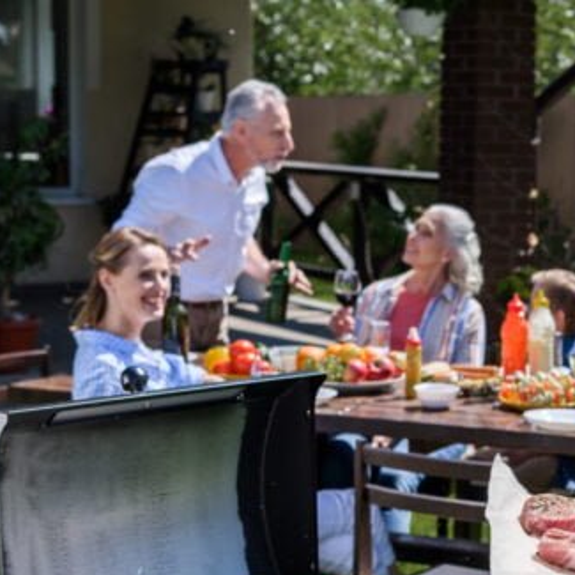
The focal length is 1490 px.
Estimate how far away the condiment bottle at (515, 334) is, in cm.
525.4
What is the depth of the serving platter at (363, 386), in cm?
509.4
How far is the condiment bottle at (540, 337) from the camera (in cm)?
515.2
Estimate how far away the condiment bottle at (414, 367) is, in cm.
501.6
